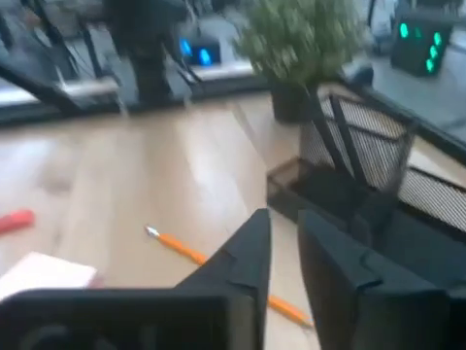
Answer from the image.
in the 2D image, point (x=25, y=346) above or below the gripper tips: below
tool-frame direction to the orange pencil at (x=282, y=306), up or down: down
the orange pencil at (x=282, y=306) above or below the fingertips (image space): below
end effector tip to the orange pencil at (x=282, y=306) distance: 164 mm
